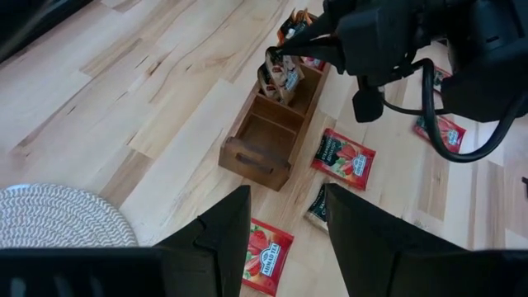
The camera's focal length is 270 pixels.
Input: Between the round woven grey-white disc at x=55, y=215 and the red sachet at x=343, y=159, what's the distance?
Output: 12.7 in
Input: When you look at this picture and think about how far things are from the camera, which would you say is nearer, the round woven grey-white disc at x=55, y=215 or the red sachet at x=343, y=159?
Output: the round woven grey-white disc
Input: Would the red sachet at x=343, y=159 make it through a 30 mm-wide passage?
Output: no
